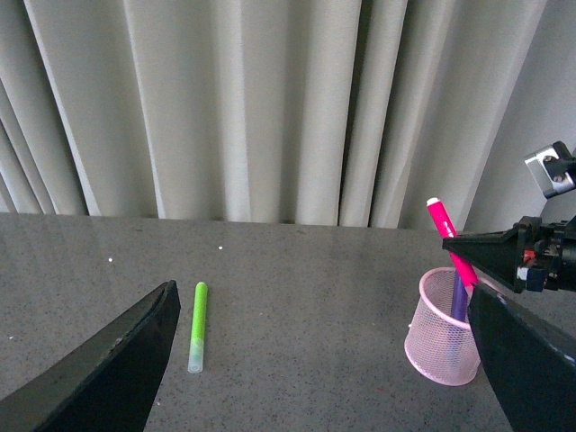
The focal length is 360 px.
I'm trying to figure out if the spot at pixel (350, 377) or the spot at pixel (51, 137) is closer to the camera. Which?
=> spot at pixel (350, 377)
What's the camera's distance to the spot at pixel (574, 288)? Measure in millimeters. Digits only.
=> 263
Range to the spot at pixel (342, 241)? Measure in millimeters. Digits only.
=> 625
